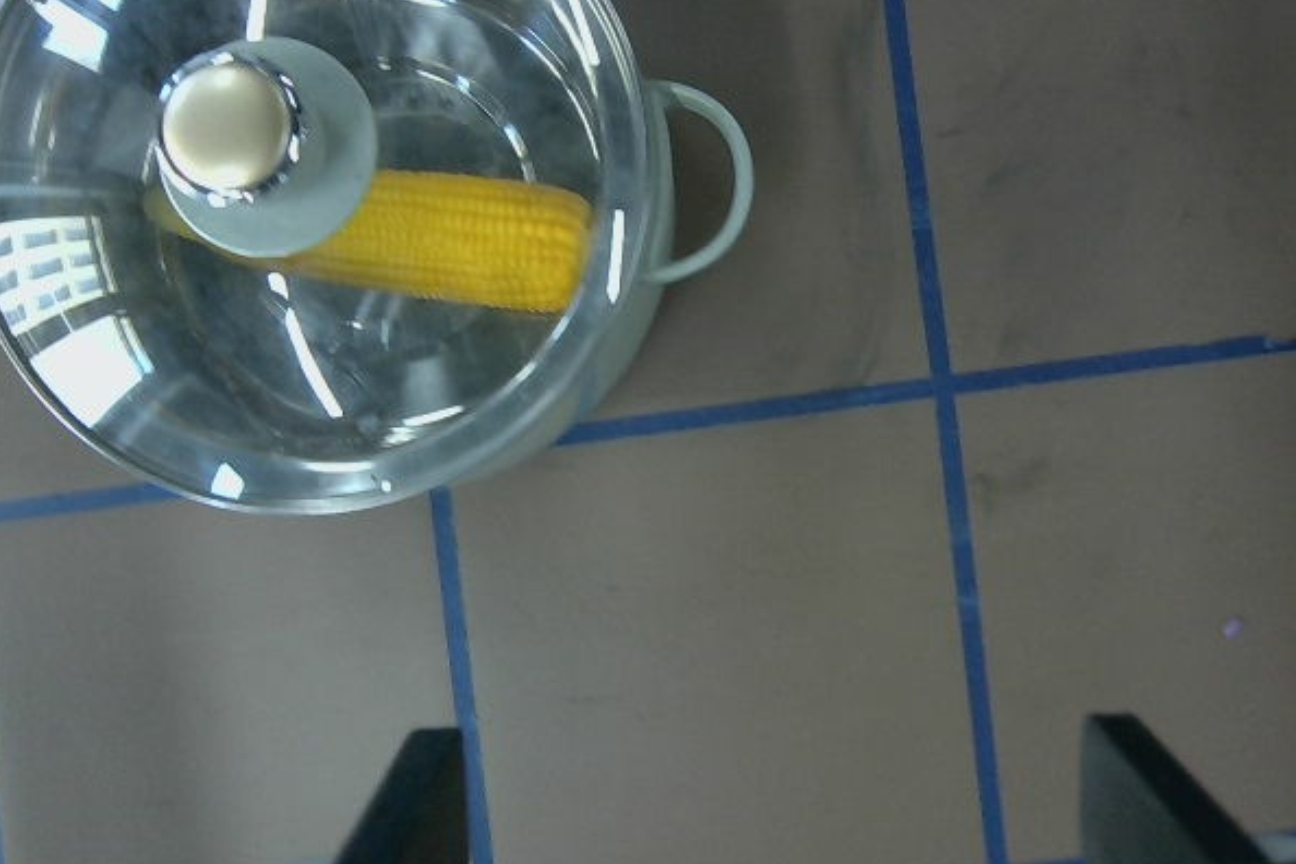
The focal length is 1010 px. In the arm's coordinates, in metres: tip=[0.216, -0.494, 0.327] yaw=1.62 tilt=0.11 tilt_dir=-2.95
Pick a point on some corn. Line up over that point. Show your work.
Corn: at (430, 236)
Where the gripper would land: (728, 499)
Offset right in the picture ≈ -0.115 m
Offset up in the picture ≈ 0.114 m
Picture right, in the arm's axes = (cos(yaw), sin(yaw)) = (cos(1.62), sin(1.62)) = (-0.049, 0.999)
Picture up, in the arm's axes = (-sin(yaw), cos(yaw)) = (-0.999, -0.049)
Move = offset right * picture right + offset up * picture up = -0.115 * (-0.049, 0.999) + 0.114 * (-0.999, -0.049) = (-0.108, -0.120) m
New position = tip + move = (0.216, -0.494) + (-0.108, -0.120) = (0.108, -0.614) m
Distance to move = sqrt((-0.108)^2 + (-0.120)^2) = 0.161 m
Lined up before the move (within 0.02 m)? 0.161 >= 0.02, so no
